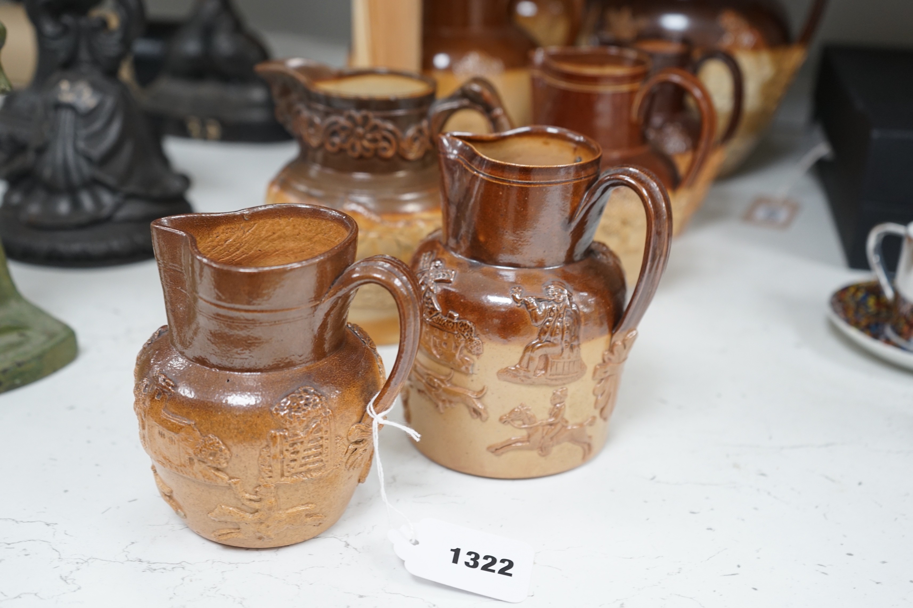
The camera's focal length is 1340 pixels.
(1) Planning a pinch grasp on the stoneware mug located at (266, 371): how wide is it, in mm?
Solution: My estimate is 97 millimeters.
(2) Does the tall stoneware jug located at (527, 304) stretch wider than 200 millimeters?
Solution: Nope
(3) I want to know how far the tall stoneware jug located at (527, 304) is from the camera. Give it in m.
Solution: That's 0.524 meters.
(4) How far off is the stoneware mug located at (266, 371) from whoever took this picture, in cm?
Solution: I'd estimate 48.7 centimeters.
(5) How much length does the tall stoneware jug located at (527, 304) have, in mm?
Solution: That's around 141 millimeters.
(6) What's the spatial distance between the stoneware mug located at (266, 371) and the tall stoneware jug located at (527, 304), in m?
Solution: Somewhere around 0.107 meters.
